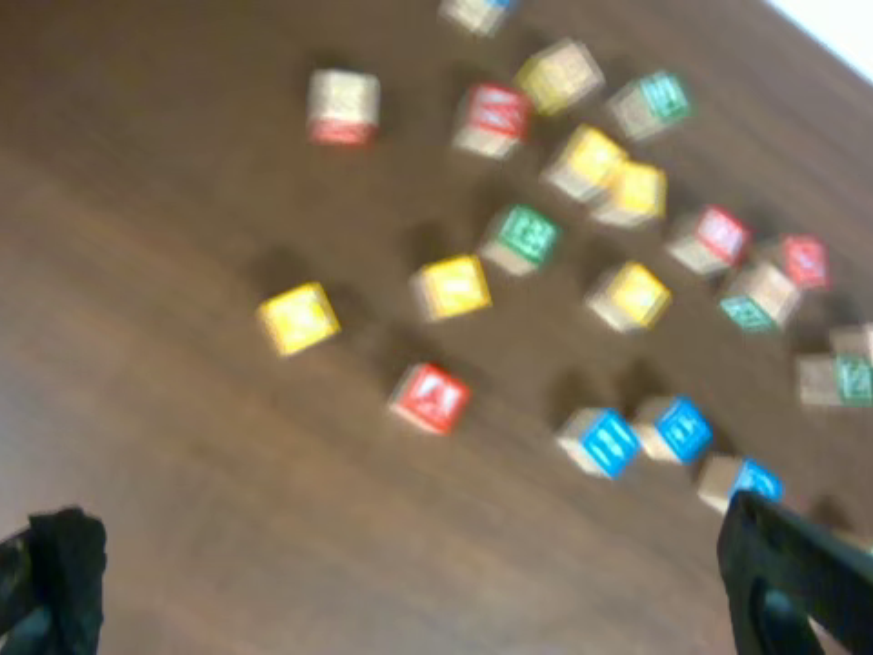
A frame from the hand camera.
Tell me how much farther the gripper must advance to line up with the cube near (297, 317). 228 mm.
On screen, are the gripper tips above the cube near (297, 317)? No.
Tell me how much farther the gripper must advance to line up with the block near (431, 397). 216 mm.
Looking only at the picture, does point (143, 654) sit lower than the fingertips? Yes.
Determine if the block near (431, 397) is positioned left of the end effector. No.
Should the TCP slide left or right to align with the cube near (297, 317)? Left.
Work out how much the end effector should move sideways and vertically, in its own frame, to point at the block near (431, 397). Right 22 mm and down 112 mm.
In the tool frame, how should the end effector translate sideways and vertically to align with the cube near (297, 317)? Left 53 mm and down 67 mm.
